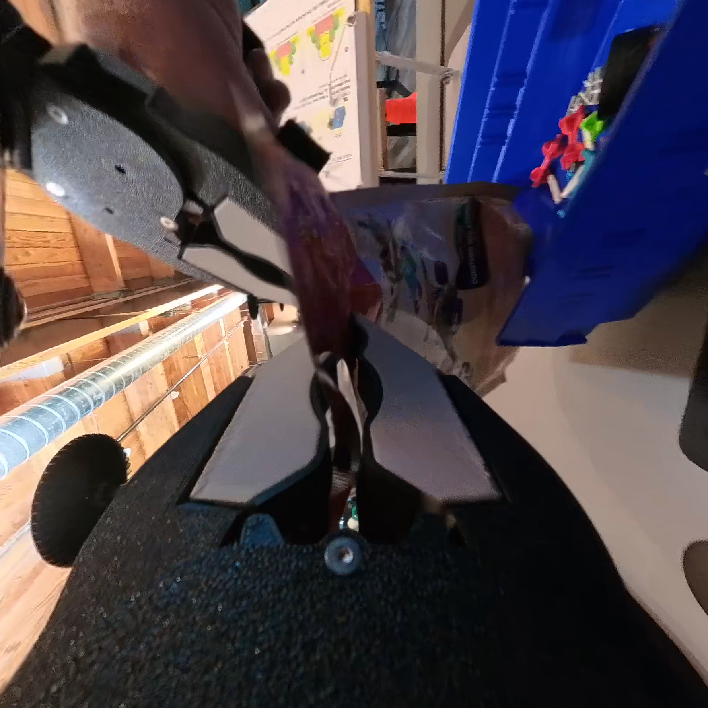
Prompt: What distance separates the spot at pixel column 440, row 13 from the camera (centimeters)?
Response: The spot at pixel column 440, row 13 has a depth from the camera of 54.8 cm.

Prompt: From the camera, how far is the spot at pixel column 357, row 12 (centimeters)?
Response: In camera coordinates, the spot at pixel column 357, row 12 has a depth of 39.7 cm.

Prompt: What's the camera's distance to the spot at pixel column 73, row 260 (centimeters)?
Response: The spot at pixel column 73, row 260 appears at a camera distance of 306.5 cm.

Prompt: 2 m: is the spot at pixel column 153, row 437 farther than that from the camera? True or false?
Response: True

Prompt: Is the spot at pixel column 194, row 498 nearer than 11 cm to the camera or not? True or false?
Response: True

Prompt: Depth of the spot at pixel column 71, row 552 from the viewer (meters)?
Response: The z-distance from the camera to the spot at pixel column 71, row 552 is 0.986 m.

